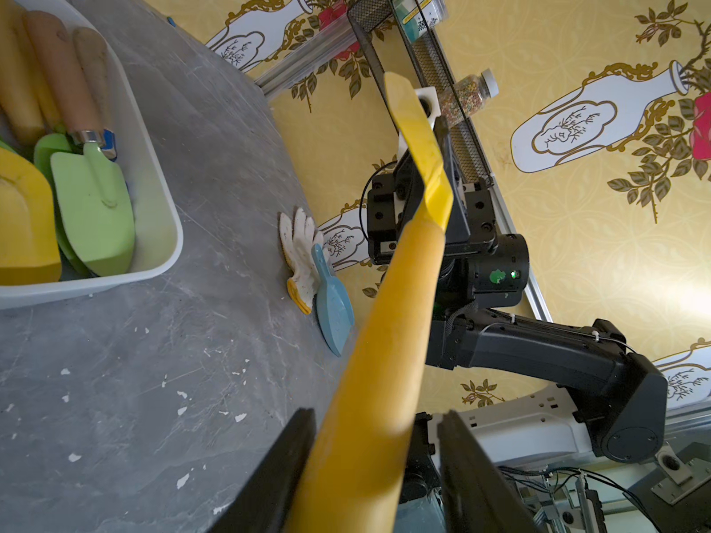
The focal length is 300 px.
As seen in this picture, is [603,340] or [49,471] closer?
[49,471]

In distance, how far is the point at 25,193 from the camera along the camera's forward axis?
0.198 m

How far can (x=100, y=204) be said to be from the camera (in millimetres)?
245

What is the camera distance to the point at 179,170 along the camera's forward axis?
0.399 metres

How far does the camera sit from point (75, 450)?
221mm

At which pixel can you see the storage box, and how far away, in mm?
[160,221], 286 mm

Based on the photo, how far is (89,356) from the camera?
24.7 cm

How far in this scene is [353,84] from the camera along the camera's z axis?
726mm

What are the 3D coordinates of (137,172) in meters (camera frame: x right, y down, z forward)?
(-0.204, -0.083, 0.289)

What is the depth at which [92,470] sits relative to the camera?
8.88 inches

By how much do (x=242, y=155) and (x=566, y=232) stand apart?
690mm

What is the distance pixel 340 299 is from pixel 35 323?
1.524ft

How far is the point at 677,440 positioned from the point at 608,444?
560 mm

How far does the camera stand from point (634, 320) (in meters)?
0.620

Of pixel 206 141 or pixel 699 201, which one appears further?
pixel 699 201

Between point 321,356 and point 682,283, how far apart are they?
75.6cm

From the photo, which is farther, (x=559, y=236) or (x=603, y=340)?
(x=559, y=236)

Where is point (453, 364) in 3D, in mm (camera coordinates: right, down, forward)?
(109, 101, 324)

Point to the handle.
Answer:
(382, 345)
